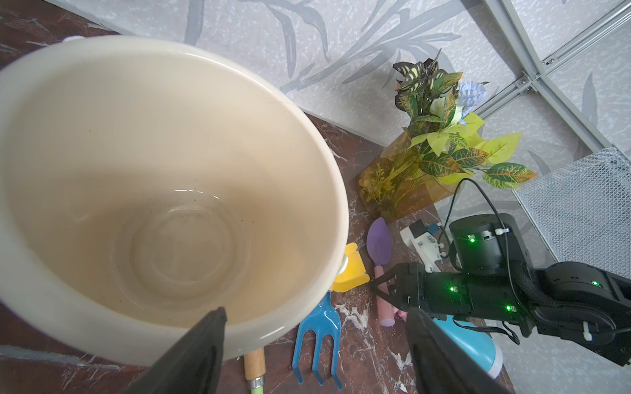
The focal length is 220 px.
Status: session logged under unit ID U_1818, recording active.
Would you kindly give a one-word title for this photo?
Robotics

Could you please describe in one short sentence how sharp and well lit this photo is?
The scene is evenly lit and mostly sharp, though the dark shapes at the bottom edge are blurry.

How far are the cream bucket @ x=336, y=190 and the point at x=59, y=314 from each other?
approximately 0.173 m

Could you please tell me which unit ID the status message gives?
The unit ID given in the status message is U_1818.

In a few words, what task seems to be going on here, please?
Robotic handling of tabletop objects

